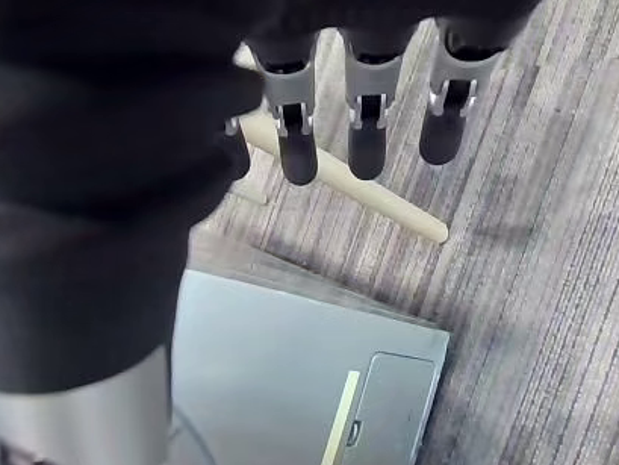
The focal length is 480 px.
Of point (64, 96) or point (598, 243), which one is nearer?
point (64, 96)

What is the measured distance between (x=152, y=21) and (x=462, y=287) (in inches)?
17.25

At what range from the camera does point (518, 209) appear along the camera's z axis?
0.433 m

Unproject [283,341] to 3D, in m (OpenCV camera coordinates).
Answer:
(-0.017, 0.071, 0.309)

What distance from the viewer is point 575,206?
398mm

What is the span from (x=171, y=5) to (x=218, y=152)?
0.72 inches

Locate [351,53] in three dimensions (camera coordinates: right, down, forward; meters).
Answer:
(0.013, -0.056, 0.152)

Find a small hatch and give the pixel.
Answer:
(374, 433)

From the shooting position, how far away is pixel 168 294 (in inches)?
2.59

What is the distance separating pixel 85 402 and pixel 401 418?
36.4 cm

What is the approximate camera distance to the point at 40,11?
0.141ft

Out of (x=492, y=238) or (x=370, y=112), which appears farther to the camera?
(x=492, y=238)

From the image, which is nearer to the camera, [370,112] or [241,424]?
[370,112]

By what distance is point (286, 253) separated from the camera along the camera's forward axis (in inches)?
26.50

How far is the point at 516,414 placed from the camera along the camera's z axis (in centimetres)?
38.0

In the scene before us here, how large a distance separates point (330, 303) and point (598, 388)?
204 millimetres

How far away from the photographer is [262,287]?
0.975ft

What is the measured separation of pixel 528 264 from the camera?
411 millimetres
